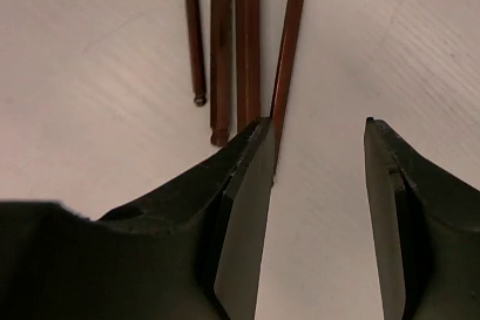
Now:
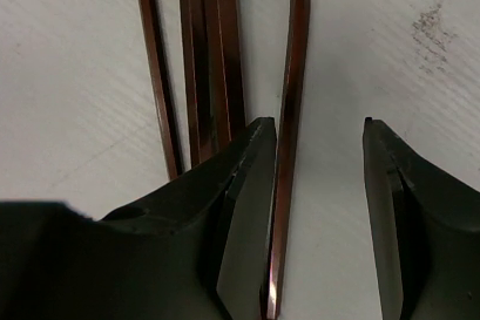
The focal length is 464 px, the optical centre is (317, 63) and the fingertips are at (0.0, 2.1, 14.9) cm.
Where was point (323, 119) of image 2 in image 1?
[324, 1]
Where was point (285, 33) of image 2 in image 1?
out of view
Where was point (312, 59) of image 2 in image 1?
out of view
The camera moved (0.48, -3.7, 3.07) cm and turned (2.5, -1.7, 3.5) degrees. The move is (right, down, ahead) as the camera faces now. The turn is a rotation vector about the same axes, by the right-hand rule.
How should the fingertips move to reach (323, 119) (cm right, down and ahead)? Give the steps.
Match in image 1: (324, 1)
Lens distortion: small
Without the rotation = (324, 1) rotated by (-2.5, 1.7, -3.5) degrees = (335, 21)
Disparity in y = 21 - 119 = -98 px
Pixels from centre = 21 - 63 = -42 px
Depth = (focal length * move down - pixels from centre * move ahead) / disparity = (464 * (-3.7) - (-42) * 3.07) / (-98) = (-1716.8 - (-128.94)) / (-98) = -1587.86 / (-98) = 16.2 cm
Right of the camera = (x - centre x) * depth / focal length = (323 - 317) * 16.2 / 464 = 0.2 cm
Down from the camera = (y - centre y) * depth / focal length = (119 - 63) * 16.2 / 464 = 2.0 cm
From the fingertips = (right, down, depth) - fingertips = (0.2, 2.0, 16.2) - (0.0, 2.1, 14.9) = (0.2, -0.1, 1.3) cm
Between the fingers? maybe
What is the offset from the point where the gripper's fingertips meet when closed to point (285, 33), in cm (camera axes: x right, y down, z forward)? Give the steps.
Match in image 1: out of view, so can't triangulate
Depth ~ 15.2 cm
Right of the camera = (x - centre x) * depth / focal length = (285 - 317) * 15.2 / 464 = -1.0 cm
Down from the camera = (y - centre y) * depth / focal length = (33 - 63) * 15.2 / 464 = -1.0 cm
From the fingertips = (right, down, depth) - fingertips = (-1.0, -1.0, 15.2) - (0.0, 2.1, 14.9) = (-1.0, -3.1, 0.3) cm
Between the fingers? no
